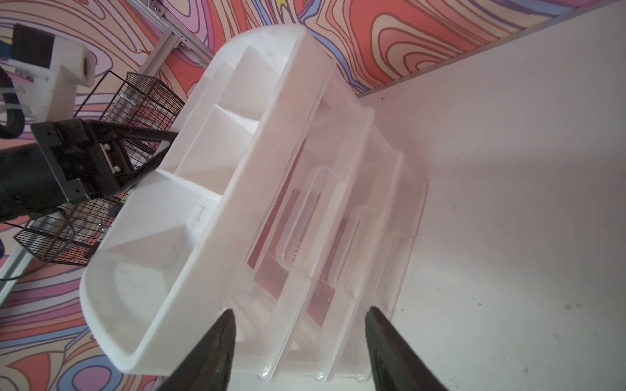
the organizer at [264, 162] horizontal side vs hand = left
tool-frame up/down offset to the organizer at [264, 162] (mm; count up as positive) = +44
